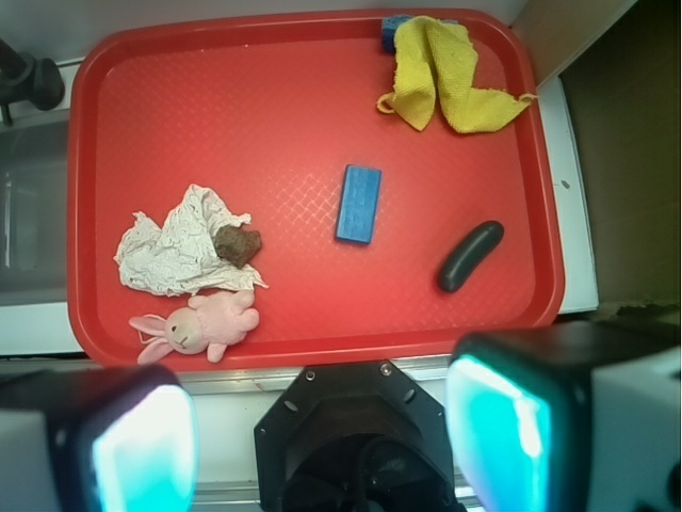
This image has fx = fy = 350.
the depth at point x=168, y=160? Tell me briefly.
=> Depth: 29.5 cm.
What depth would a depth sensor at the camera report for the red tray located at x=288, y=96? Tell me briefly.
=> It's roughly 30.2 cm from the lens.
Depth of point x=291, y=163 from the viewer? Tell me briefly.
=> Around 29.7 cm.
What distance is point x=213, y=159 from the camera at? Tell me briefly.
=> Somewhere near 29.6 cm.
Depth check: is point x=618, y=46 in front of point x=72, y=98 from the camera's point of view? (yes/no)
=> yes
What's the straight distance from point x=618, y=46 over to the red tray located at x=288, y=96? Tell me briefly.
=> roughly 26.8 cm
